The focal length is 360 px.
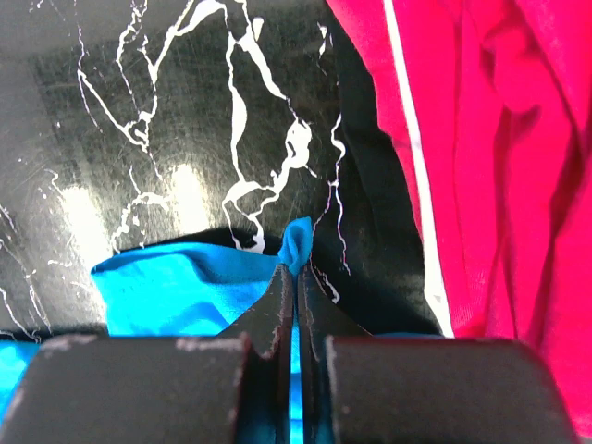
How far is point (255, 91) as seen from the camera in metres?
0.15

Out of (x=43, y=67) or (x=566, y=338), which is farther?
(x=43, y=67)

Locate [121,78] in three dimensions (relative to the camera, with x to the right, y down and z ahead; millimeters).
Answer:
(-76, -63, 154)

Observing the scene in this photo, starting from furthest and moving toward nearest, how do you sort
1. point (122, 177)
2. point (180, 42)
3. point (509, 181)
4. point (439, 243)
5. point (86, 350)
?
1. point (122, 177)
2. point (180, 42)
3. point (439, 243)
4. point (509, 181)
5. point (86, 350)

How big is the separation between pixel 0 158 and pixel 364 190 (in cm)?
17.3

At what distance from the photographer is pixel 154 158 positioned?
16.7cm

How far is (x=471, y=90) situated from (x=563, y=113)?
0.02 metres

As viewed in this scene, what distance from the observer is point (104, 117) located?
0.16 m

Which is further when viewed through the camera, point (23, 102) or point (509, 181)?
point (23, 102)

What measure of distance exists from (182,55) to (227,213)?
0.07m

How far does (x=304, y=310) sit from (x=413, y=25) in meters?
0.08

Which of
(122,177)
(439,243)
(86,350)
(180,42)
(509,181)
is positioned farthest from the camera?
(122,177)

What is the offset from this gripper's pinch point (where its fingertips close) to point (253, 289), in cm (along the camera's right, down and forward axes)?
(-2.0, 1.1, 2.4)

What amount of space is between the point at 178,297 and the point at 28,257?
85 mm

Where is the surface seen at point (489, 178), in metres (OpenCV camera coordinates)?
(0.052, -0.013, 0.099)

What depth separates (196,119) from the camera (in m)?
0.16

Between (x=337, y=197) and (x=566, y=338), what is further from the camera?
(x=337, y=197)

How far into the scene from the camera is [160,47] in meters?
0.15

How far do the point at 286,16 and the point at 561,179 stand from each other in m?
0.12

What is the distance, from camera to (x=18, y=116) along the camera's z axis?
16.2cm

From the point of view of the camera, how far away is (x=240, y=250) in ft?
0.59

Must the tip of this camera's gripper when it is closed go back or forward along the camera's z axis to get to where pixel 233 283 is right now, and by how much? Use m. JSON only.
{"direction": "forward", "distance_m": 0.027}

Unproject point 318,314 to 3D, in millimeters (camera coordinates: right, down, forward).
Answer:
(5, 23, 94)

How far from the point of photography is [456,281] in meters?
0.12

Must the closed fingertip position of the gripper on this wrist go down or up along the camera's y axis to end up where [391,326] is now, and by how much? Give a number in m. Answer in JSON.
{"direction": "down", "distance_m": 0.036}

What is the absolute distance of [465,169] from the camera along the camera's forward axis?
0.10m

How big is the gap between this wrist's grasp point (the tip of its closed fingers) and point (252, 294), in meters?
0.04
